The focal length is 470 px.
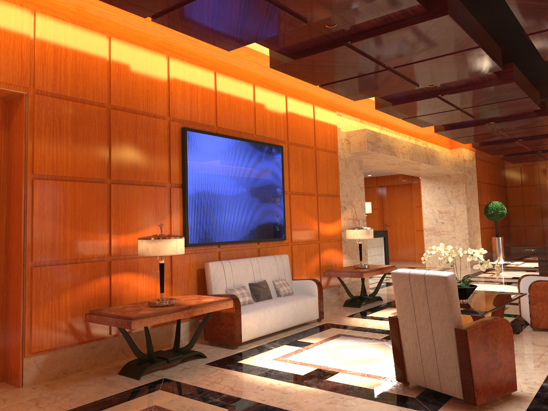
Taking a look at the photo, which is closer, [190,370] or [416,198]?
[190,370]

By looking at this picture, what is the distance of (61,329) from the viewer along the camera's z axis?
4438 mm

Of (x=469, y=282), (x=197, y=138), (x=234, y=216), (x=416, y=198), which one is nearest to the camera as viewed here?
(x=469, y=282)

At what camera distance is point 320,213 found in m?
8.14

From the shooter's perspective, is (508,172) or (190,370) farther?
(508,172)

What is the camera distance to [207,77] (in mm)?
6224

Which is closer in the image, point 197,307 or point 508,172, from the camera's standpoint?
point 197,307

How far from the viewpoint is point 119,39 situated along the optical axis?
205 inches

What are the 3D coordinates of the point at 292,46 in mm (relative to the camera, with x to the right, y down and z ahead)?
(217, -1594, 5411)

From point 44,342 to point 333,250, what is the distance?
516 cm

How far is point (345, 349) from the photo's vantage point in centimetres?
511

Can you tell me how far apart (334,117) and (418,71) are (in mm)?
2757

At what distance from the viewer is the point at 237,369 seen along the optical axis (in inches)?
177

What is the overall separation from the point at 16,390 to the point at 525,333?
537 centimetres

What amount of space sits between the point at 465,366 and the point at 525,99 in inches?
230

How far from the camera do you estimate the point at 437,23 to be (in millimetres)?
4670

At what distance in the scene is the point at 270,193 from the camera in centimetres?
700

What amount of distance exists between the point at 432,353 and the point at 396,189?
45.1 feet

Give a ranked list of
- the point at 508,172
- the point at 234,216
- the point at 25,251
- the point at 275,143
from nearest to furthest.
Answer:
the point at 25,251, the point at 234,216, the point at 275,143, the point at 508,172

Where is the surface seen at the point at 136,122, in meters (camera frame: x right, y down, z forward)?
(-1.53, -0.71, 5.29)

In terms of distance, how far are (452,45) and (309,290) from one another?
3.63 m

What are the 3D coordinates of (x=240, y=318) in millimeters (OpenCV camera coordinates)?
(-373, 1468, 5287)

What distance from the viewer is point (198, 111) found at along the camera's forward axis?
606 centimetres
